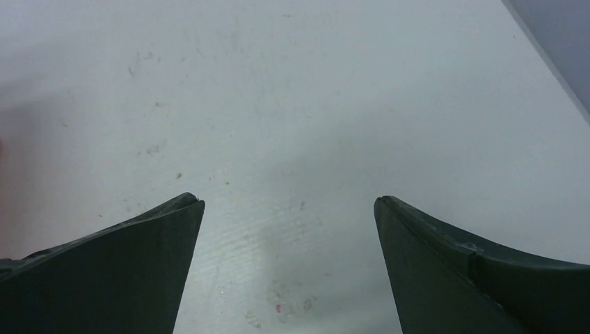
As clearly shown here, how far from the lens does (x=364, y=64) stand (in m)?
0.259

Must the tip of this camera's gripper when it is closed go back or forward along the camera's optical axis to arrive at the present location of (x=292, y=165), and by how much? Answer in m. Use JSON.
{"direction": "forward", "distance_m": 0.089}

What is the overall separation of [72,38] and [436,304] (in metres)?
0.393

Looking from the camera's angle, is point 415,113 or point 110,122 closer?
point 415,113

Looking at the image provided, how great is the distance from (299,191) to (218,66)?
14.1 cm

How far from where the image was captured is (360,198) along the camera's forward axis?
0.224 metres

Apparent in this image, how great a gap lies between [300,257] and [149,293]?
0.132 m

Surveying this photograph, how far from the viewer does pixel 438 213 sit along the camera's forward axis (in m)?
0.214

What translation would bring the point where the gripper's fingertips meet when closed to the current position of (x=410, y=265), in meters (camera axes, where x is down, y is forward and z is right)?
(0.017, -0.043, 0.045)

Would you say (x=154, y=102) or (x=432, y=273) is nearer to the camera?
(x=432, y=273)

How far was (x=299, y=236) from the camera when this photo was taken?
221 millimetres

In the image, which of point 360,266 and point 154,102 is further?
point 154,102

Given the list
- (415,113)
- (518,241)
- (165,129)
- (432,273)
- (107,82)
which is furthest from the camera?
(107,82)

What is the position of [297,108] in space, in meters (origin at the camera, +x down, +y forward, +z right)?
(-0.048, 0.253, 0.004)

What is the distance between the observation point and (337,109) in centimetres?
24.9

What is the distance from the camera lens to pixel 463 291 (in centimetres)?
7.4

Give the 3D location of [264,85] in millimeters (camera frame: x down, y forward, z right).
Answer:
(-71, 265, -25)

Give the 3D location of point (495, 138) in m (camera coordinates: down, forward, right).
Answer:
(-0.021, 0.225, 0.153)

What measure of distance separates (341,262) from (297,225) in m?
0.041

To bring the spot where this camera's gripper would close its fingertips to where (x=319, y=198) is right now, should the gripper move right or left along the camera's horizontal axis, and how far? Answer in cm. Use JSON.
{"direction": "right", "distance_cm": 2.3}

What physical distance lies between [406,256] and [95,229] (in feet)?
0.794

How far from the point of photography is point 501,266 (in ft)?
0.203

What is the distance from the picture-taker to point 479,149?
0.224 meters

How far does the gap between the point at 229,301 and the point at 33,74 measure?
0.991 ft

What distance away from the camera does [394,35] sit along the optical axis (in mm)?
264

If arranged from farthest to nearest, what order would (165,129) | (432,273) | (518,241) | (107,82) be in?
(107,82), (165,129), (518,241), (432,273)

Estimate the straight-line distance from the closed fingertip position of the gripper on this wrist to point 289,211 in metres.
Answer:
0.080
